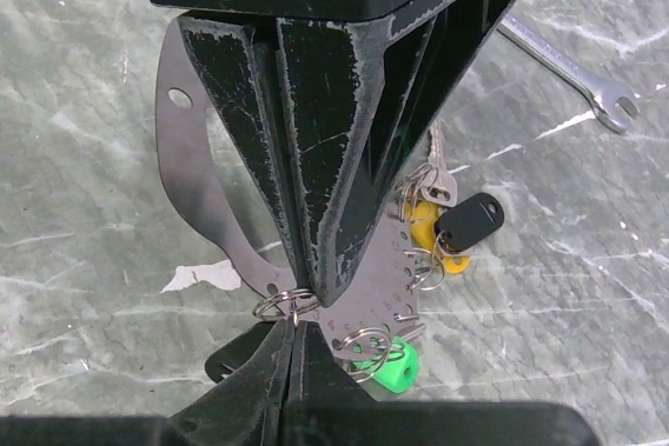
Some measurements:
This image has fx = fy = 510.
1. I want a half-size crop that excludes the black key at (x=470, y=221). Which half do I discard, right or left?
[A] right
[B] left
A
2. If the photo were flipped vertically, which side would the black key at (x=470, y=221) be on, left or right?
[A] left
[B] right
B
